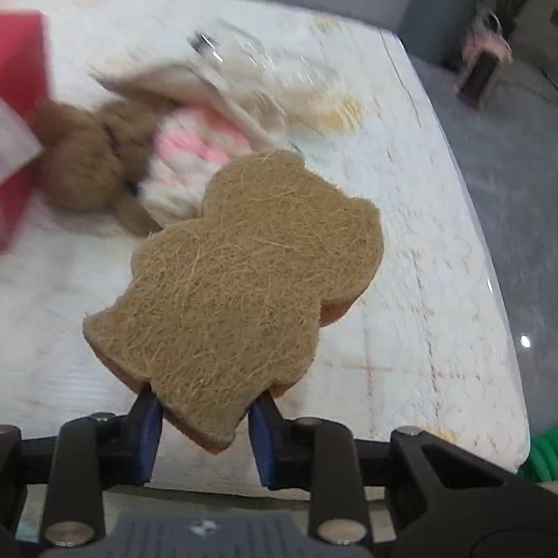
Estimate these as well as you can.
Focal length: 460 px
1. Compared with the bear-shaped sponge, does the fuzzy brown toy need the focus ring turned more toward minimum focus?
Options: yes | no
no
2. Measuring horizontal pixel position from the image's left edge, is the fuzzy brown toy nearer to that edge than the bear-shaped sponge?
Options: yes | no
yes
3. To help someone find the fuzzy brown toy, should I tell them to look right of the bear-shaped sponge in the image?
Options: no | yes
no
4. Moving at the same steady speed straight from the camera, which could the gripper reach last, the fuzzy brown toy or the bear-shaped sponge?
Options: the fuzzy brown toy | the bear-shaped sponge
the fuzzy brown toy
